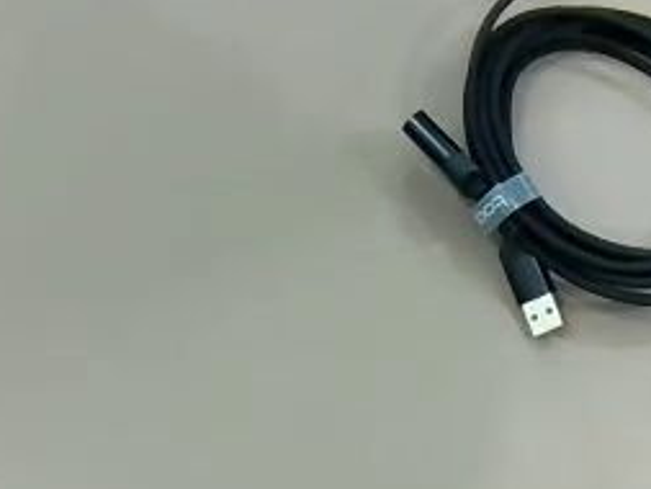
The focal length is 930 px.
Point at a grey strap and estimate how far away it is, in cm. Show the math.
Pixel: (513, 191)
Edge pixels: (476, 222), (531, 180)
Apparent size = sqrt((531 - 476)^2 + (222 - 180)^2) = 69 px
True size: about 2.4 cm
Distance from the camera = focal length * true size / apparent size = 930 * 2.4 / 69 = 32.3 cm
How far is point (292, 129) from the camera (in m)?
0.336
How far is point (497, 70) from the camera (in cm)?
33.0
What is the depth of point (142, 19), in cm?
35.0
